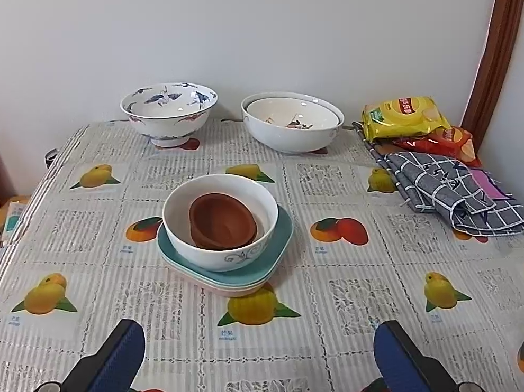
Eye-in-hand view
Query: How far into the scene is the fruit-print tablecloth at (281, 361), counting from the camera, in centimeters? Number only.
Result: 29.9
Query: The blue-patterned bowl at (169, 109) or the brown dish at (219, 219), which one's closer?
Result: brown dish
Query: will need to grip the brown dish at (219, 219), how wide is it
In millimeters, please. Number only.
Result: 72
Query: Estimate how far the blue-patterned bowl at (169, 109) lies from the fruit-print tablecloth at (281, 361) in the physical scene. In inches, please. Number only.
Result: 21.0
